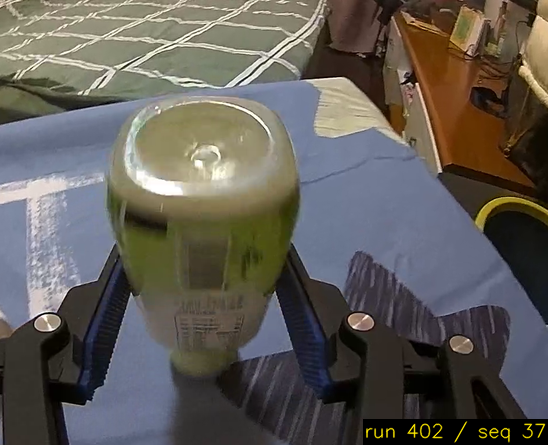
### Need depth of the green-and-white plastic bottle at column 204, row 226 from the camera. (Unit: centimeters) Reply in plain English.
It's 7.7 centimetres away.

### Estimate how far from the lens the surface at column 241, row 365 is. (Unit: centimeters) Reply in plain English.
Close to 20.2 centimetres.

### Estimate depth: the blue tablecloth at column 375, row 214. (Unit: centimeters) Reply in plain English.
Somewhere near 30.2 centimetres.

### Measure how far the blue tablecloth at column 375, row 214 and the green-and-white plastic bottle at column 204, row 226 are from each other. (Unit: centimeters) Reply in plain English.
Somewhere around 24.8 centimetres.

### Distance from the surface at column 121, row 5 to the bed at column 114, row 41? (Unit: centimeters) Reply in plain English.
72.1 centimetres or so.

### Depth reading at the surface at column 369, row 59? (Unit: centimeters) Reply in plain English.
Approximately 266.0 centimetres.

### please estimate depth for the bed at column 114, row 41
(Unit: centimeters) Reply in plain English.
Estimated at 105.6 centimetres.

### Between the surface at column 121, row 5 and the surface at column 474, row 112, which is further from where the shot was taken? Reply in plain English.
The surface at column 121, row 5 is further.

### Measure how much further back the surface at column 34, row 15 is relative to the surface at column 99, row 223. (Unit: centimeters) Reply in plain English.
Roughly 114.5 centimetres.

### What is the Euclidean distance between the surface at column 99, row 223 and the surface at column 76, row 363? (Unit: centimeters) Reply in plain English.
Roughly 22.1 centimetres.

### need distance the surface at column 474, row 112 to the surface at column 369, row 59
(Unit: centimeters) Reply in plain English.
roughly 204.5 centimetres

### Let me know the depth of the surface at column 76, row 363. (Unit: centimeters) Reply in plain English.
6.4 centimetres.

